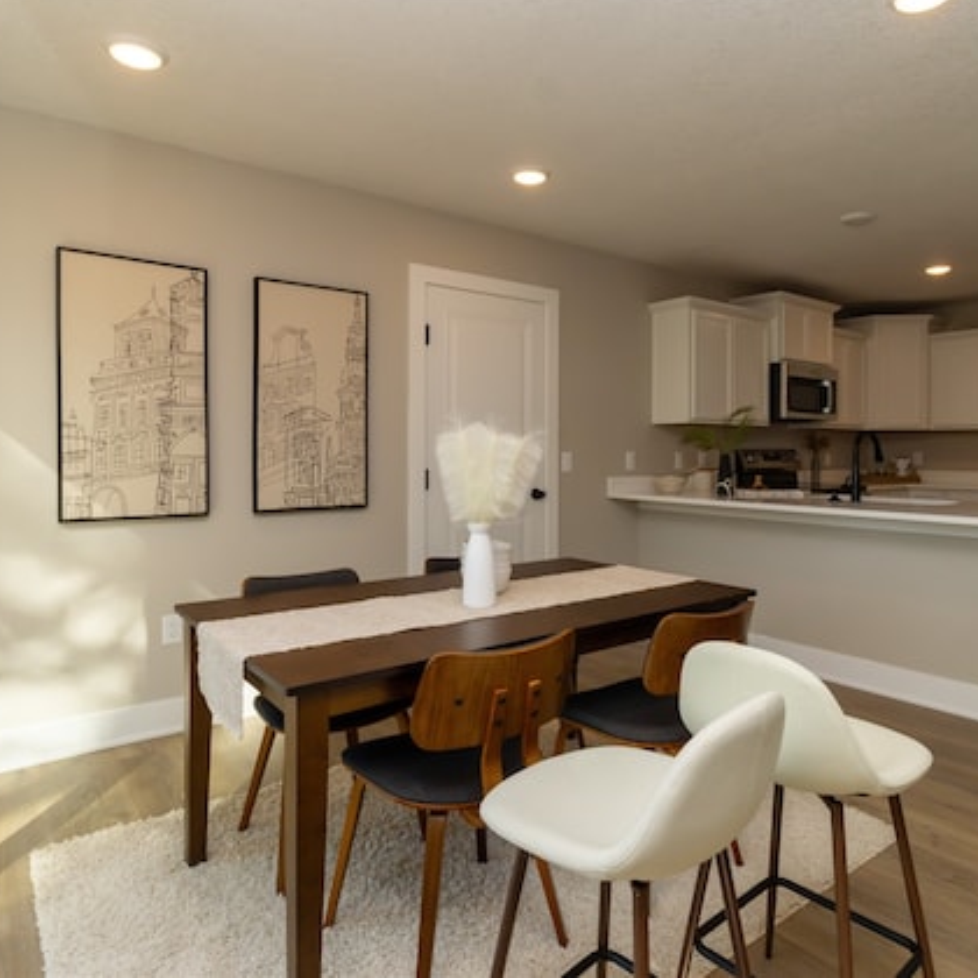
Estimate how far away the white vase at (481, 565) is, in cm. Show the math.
Opposite edges: (477, 522), (480, 609)
Physical span ~ 24.6 cm
Span in pixels = sqrt((480 - 477)**2 + (609 - 522)**2) = 87 px
Focal length ~ 750 px
Depth = focal length * physical span / span in pixels = 750 * 24.6 / 87 = 212.1 cm
